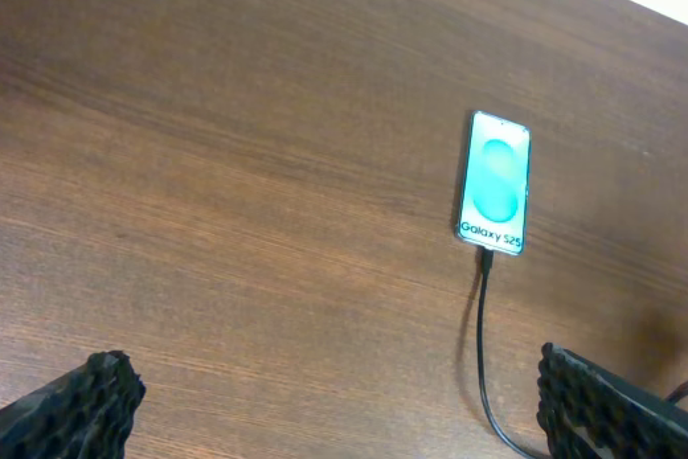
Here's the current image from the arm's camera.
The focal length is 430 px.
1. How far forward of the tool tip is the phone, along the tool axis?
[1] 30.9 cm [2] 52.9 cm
[1]
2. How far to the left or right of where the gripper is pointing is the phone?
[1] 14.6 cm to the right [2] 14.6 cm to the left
[1]
